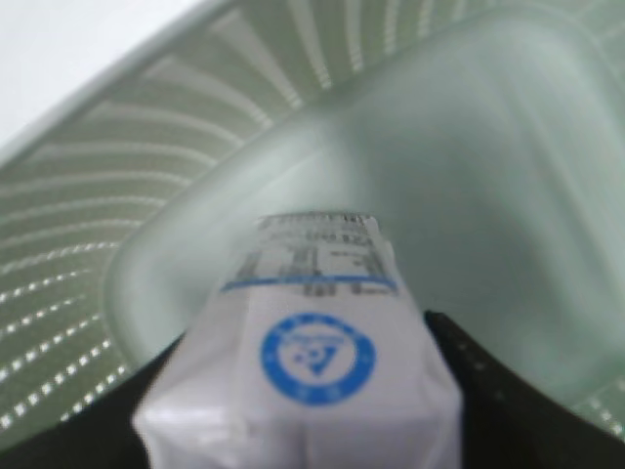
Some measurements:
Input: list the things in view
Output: green basket, white package with blue markings, dark gripper parts
Input: Measure how far the basket floor at 469,176 and pixel 164,177 are from each other.
Output: Around 9.4 cm
Input: The basket floor at 469,176 is how far from the camera?
Output: Around 15.5 cm
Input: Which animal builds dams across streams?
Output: Beavers build dams across streams using branches and mud.
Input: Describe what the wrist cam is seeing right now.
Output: The camera looks down into a pale green basket with a smooth floor and slotted sides. A white packaged item with blue markings is in the foreground, with dark gripper parts on either side of it. The image is fairly blurry, and a bright white area shows beyond the rim at the top left.
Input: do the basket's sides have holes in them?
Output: Yes, the sides are covered in rows of small openings.
